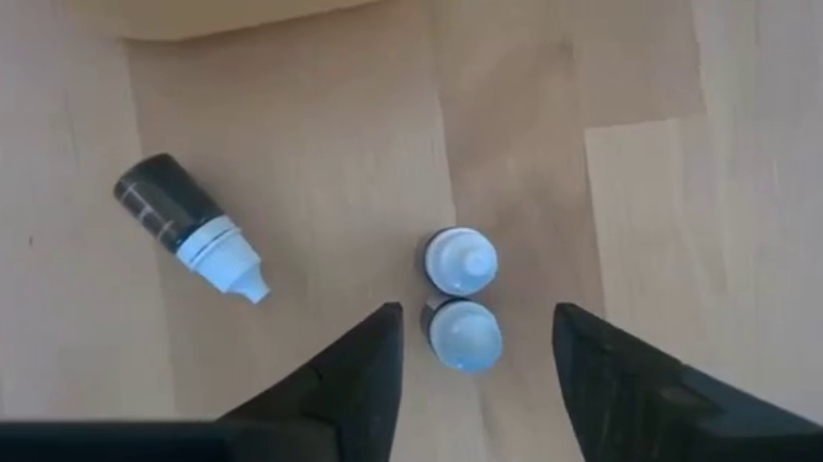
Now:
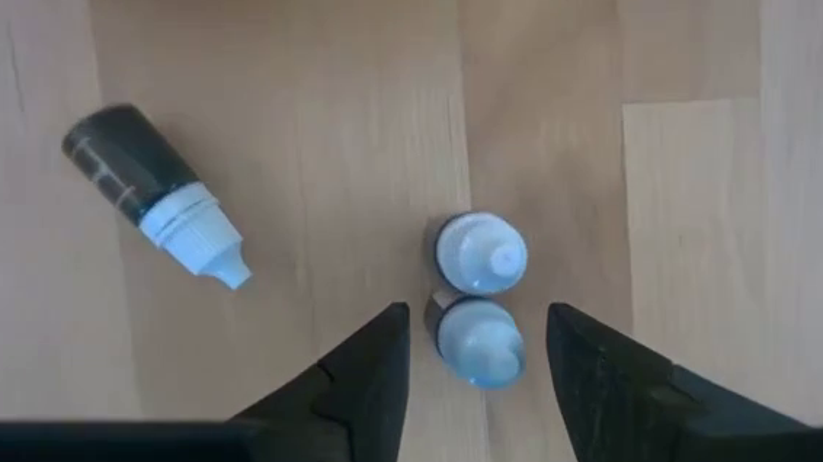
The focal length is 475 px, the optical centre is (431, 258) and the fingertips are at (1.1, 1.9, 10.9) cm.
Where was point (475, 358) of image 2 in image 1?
[460, 348]
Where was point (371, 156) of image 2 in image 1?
[367, 185]
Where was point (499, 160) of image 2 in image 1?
[478, 183]
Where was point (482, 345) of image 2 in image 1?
[464, 336]
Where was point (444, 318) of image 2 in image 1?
[434, 318]
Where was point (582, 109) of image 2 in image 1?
[548, 136]
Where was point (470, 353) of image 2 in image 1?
[455, 344]
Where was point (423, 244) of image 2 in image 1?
[415, 258]
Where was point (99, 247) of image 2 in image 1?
[142, 274]
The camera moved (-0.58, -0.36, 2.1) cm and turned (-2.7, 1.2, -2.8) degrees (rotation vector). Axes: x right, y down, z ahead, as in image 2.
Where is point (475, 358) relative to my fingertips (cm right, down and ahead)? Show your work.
Same point in image 1: (460, 348)
Lens distortion: small
Corrected for the turn = (460, 348) rotated by (2.7, -1.2, 2.8) degrees = (446, 326)
Parallax in y = 326 - 358 = -32 px
Pixels from centre = 326 - 258 = 68 px
Depth = (focal length · move down - pixels from centre · move ahead) / parallax = (475 · (-0.36) - 68 · 2.1) / (-32) = (-171 - 142.8) / (-32) = -313.8 / (-32) = 9.8 cm
Right of the camera = (x - centre x) · depth / focal length = (475 - 431) · 9.8 / 475 = 0.9 cm
Down from the camera = (y - centre y) · depth / focal length = (358 - 258) · 9.8 / 475 = 2.1 cm
Offset = (right, down, depth) - fingertips = (0.9, 2.1, 9.8) - (1.1, 1.9, 10.9) = (-0.2, 0.2, -1.1) cm
If I closed now, would that point be between the fingertips? yes
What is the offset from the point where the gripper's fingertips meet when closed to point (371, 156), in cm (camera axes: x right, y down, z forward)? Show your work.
Same point in image 1: (367, 185)
Lens distortion: small, but the point shifts too little to triangulate reliably
Estimated depth ≈ 12.9 cm
Right of the camera = (x - centre x) · depth / focal length = (371 - 431) · 12.9 / 475 = -1.6 cm
Down from the camera = (y - centre y) · depth / focal length = (156 - 258) · 12.9 / 475 = -2.8 cm
Offset = (right, down, depth) - fingertips = (-1.6, -2.8, 12.9) - (1.1, 1.9, 10.9) = (-2.7, -4.7, 2.0) cm
If I closed now, would that point be between the fingertips? no
